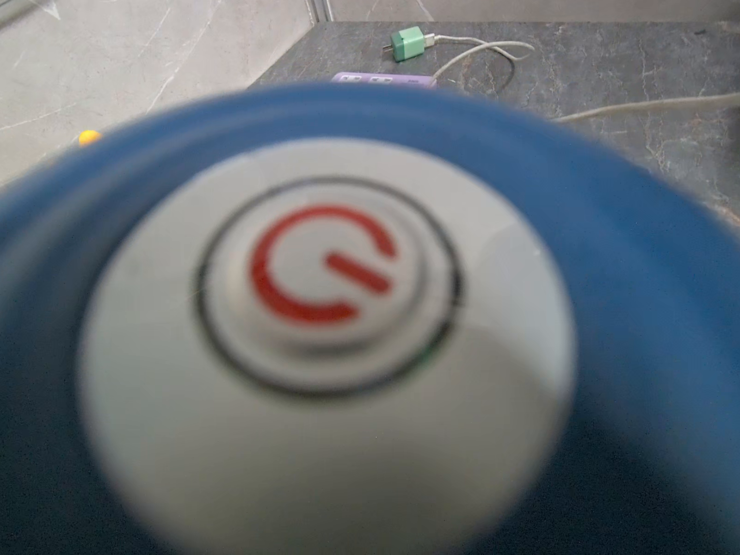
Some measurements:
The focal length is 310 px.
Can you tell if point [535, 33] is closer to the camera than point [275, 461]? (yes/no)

no

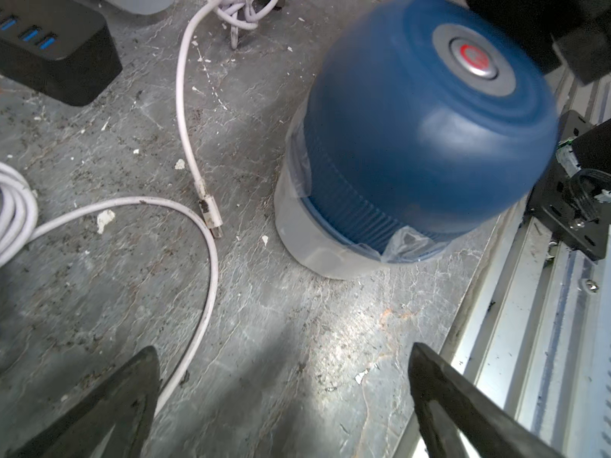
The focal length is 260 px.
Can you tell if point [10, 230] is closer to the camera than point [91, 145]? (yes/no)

yes

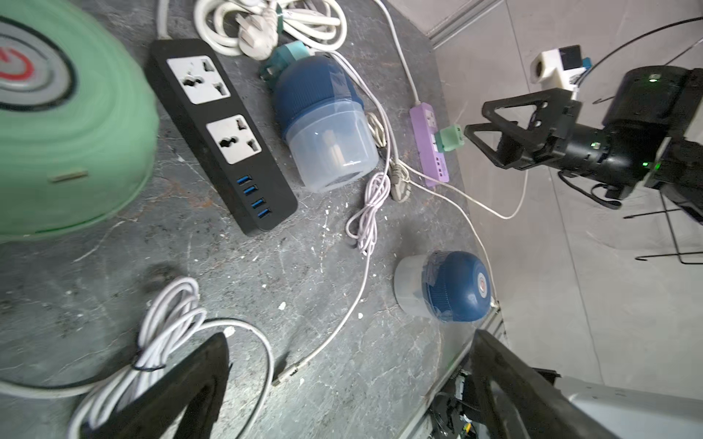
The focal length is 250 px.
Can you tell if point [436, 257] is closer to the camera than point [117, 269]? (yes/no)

no

